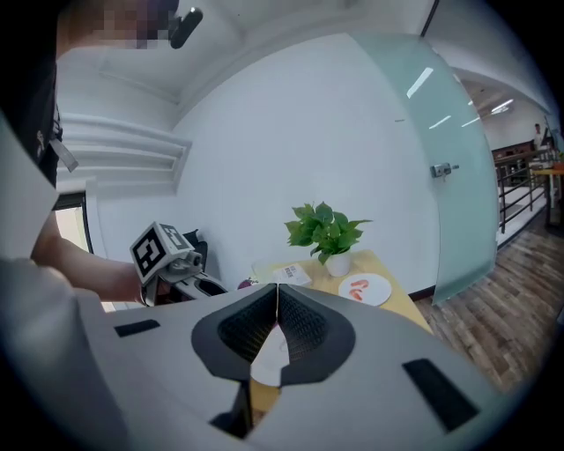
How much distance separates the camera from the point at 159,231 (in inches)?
5.66

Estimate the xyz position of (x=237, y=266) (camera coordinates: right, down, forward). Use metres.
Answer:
(-0.428, 0.440, 1.235)

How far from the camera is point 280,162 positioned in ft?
3.08

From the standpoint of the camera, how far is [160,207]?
126.9cm

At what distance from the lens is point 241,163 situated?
105.2cm

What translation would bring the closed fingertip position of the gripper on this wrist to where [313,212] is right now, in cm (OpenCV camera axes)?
(11.1, -8.2, 31.6)

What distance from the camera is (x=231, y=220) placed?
3.864 feet

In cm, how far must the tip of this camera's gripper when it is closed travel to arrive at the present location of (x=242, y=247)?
113.6

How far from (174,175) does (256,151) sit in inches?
51.32

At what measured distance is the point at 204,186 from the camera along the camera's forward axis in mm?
1245

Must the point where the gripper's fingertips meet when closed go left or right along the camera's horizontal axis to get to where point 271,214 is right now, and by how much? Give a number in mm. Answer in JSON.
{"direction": "left", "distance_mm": 65}

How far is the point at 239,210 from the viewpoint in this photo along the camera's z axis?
3.704 ft

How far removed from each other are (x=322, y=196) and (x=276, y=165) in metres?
0.41

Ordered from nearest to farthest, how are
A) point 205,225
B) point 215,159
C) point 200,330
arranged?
point 200,330
point 215,159
point 205,225

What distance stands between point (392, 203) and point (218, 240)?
4.922ft

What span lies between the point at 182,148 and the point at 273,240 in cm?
153.9

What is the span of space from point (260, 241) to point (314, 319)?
3.484 ft

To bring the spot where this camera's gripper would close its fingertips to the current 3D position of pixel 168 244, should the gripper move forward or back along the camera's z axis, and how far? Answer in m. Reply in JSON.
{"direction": "forward", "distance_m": 0.039}

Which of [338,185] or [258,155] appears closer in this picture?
[338,185]

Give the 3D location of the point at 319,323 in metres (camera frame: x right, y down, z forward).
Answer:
(0.020, 0.055, 0.060)

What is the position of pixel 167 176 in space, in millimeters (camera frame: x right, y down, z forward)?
(-1499, -597, 1402)

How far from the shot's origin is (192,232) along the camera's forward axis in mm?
1255

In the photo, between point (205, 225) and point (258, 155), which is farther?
point (205, 225)

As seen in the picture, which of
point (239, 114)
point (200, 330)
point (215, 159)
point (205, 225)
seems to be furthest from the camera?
point (205, 225)

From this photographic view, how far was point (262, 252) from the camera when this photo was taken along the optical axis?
43.73 inches

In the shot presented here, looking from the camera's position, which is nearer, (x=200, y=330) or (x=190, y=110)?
(x=200, y=330)

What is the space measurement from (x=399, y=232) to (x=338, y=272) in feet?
2.16
